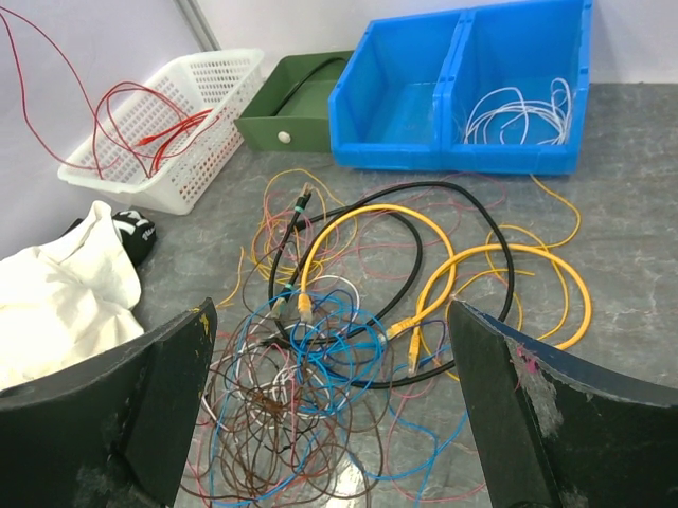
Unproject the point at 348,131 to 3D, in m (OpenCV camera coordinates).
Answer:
(0.016, -0.175, 0.586)

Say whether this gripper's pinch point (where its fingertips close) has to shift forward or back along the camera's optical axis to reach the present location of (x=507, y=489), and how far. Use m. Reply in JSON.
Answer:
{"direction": "back", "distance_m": 0.048}

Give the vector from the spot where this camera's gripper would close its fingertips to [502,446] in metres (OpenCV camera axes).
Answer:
(0.044, 0.028, -0.045)

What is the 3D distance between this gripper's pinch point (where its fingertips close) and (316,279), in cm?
37.1

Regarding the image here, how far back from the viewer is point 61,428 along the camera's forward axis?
0.217 ft

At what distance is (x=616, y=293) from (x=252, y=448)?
395 mm

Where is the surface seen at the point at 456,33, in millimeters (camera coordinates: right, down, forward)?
(161, -300, 555)

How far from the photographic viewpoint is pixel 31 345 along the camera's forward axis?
1.514 ft

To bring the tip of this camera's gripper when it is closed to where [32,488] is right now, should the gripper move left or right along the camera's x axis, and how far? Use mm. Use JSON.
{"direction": "left", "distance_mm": 44}

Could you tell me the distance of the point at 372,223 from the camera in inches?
21.63

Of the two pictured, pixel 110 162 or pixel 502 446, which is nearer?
pixel 502 446

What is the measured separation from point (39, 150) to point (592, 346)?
82.3cm

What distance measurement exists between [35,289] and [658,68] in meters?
0.845

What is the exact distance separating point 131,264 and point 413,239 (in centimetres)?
41.9

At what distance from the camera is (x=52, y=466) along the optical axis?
0.210 feet

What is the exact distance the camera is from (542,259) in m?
0.448

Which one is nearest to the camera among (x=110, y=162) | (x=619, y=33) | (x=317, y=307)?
(x=317, y=307)

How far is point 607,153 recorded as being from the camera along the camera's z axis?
0.505 m

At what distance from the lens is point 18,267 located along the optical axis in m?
0.554

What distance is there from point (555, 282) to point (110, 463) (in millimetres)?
442

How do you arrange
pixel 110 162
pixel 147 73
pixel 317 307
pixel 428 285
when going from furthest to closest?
pixel 147 73 > pixel 110 162 > pixel 317 307 > pixel 428 285

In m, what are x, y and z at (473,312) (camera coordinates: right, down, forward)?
(0.042, 0.018, 0.128)

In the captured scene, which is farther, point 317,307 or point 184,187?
point 184,187

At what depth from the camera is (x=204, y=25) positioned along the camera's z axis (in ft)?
2.806

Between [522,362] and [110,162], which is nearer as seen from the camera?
[522,362]

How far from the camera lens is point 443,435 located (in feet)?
1.233

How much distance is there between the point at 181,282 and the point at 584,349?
50.0cm
